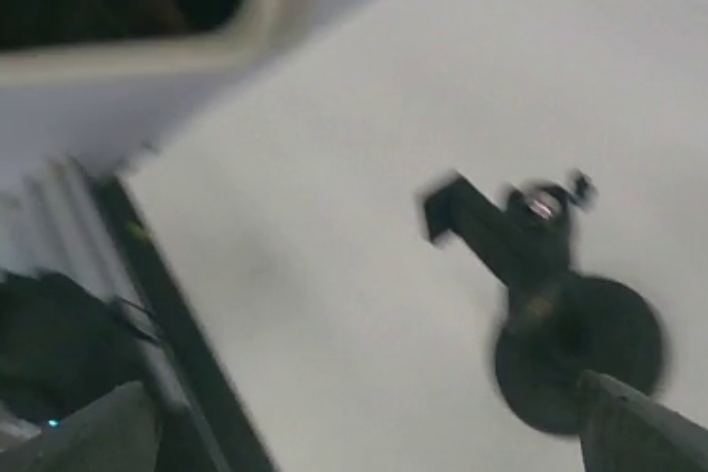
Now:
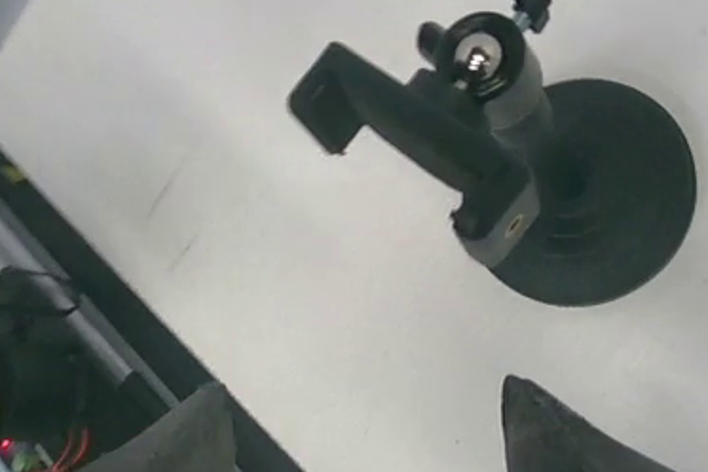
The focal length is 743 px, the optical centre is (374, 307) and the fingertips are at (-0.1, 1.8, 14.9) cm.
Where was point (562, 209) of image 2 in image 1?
[562, 358]
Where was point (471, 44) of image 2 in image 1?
[542, 200]
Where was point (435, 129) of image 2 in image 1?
[509, 237]
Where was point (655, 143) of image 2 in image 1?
[641, 328]
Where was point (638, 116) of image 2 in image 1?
[631, 307]
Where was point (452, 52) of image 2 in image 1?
[529, 203]
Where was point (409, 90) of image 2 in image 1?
[501, 212]
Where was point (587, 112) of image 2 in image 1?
[594, 298]
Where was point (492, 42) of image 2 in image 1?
[556, 203]
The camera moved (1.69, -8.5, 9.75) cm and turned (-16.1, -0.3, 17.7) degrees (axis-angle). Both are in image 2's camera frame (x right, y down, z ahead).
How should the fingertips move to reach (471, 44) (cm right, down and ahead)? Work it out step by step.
In image 1: (542, 200)
Lens distortion: small
With the camera's turn undone = (542, 200) rotated by (16.1, 0.3, -17.7) degrees = (484, -79)
Parallax in y = -79 - 44 = -123 px
Pixels from centre = -79 - 307 = -386 px
Depth = (focal length · move down - pixels from centre · move ahead) / parallax = (743 · (-8.5) - (-386) · 9.75) / (-123) = (-6315.5 - (-3763.5)) / (-123) = -2552 / (-123) = 20.7 cm
Right of the camera = (x - centre x) · depth / focal length = (471 - 374) · 20.7 / 743 = 2.7 cm
Down from the camera = (y - centre y) · depth / focal length = (44 - 307) · 20.7 / 743 = -7.3 cm
Offset = (right, down, depth) - fingertips = (2.7, -7.3, 20.7) - (-0.1, 1.8, 14.9) = (2.8, -9.1, 5.8) cm
Would the fingertips close on that exact spot? no
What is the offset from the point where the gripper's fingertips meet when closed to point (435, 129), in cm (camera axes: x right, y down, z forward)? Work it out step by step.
In image 1: (509, 237)
Lens distortion: small
With the camera's turn undone = (509, 237) rotated by (16.1, 0.3, -17.7) degrees = (460, -25)
Parallax in y = -25 - 129 = -154 px
Pixels from centre = -25 - 307 = -332 px
Depth = (focal length · move down - pixels from centre · move ahead) / parallax = (743 · (-8.5) - (-332) · 9.75) / (-154) = (-6315.5 - (-3237)) / (-154) = -3078.5 / (-154) = 20.0 cm
Right of the camera = (x - centre x) · depth / focal length = (435 - 374) · 20.0 / 743 = 1.6 cm
Down from the camera = (y - centre y) · depth / focal length = (129 - 307) · 20.0 / 743 = -4.8 cm
Offset = (right, down, depth) - fingertips = (1.6, -4.8, 20.0) - (-0.1, 1.8, 14.9) = (1.7, -6.6, 5.1) cm
Would the fingertips close on that exact spot? no
